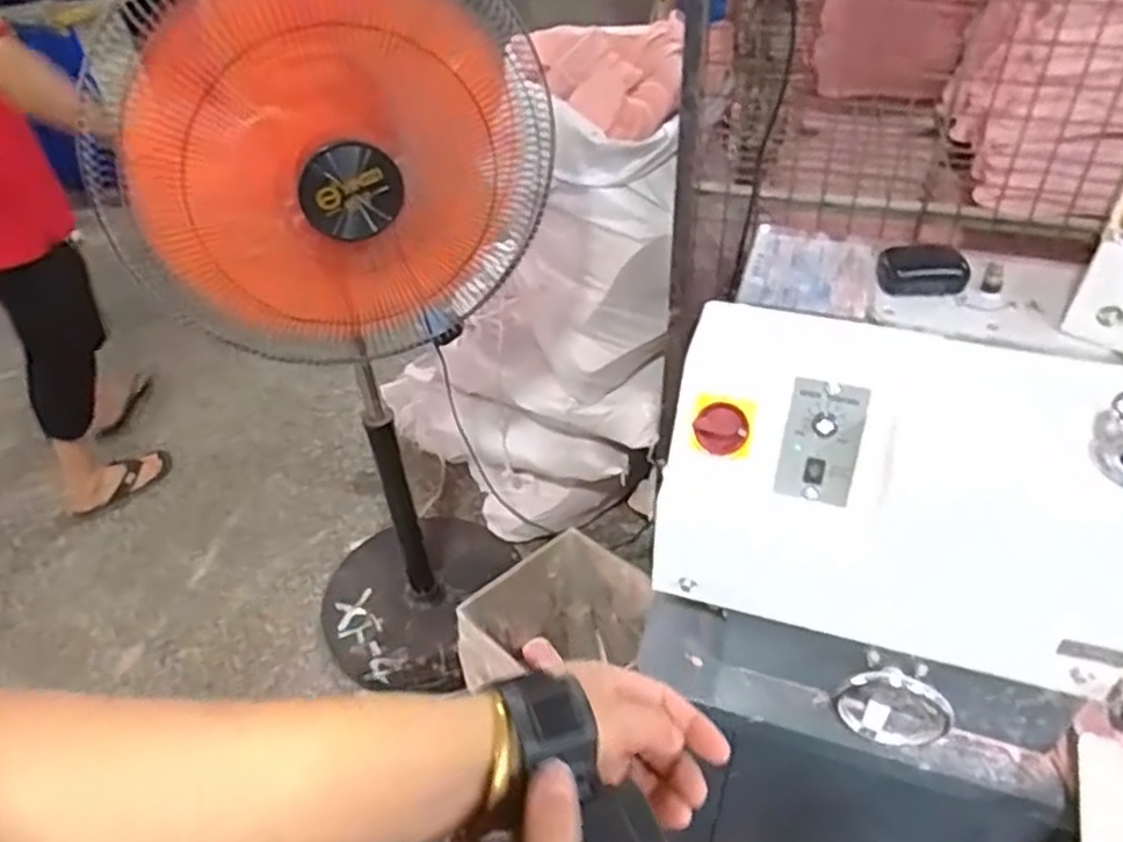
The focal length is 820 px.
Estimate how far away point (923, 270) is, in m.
0.74
